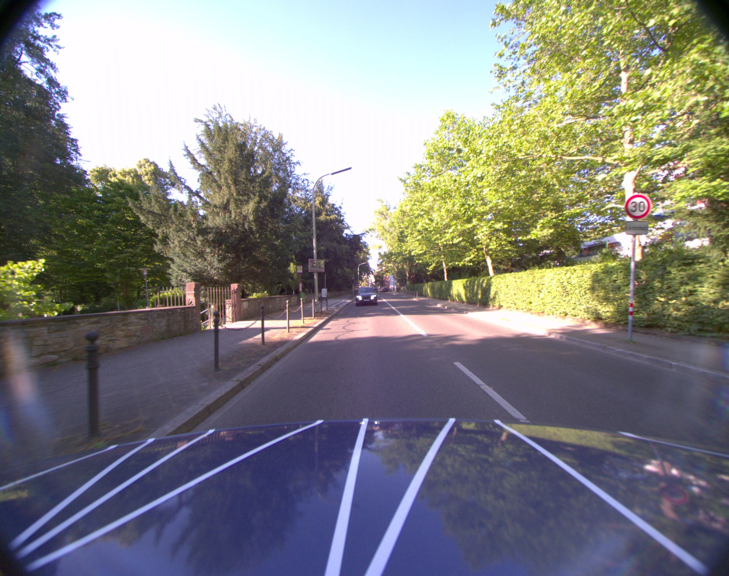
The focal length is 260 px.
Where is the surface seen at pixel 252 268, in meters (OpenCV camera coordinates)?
(-6.63, -1.29, 15.02)

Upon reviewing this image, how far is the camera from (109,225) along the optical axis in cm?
1691

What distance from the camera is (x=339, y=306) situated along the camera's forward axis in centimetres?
2022

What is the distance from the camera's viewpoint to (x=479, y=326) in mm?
10404

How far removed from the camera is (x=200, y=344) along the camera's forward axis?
720 centimetres

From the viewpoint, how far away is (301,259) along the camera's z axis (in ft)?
134

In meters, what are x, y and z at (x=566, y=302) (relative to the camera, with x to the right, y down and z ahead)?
(7.45, 0.43, 9.53)

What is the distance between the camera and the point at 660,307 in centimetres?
648

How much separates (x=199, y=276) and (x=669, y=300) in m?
15.9

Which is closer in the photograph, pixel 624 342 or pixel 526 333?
pixel 624 342

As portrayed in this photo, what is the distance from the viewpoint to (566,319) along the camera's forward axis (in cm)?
972

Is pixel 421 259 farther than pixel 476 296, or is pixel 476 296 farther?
pixel 421 259

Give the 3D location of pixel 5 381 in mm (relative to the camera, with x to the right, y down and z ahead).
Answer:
(-5789, 1448, 4110)

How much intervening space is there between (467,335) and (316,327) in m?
5.72

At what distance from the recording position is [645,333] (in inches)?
271

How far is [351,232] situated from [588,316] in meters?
37.6

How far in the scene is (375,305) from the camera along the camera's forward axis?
22.4m

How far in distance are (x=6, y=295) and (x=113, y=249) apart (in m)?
15.0

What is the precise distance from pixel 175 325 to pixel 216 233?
17.4ft

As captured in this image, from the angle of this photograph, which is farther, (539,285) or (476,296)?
(476,296)

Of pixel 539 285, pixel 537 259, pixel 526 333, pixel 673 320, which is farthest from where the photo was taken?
pixel 537 259

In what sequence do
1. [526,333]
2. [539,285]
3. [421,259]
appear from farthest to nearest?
[421,259] → [539,285] → [526,333]

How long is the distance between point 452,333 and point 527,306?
5769 mm
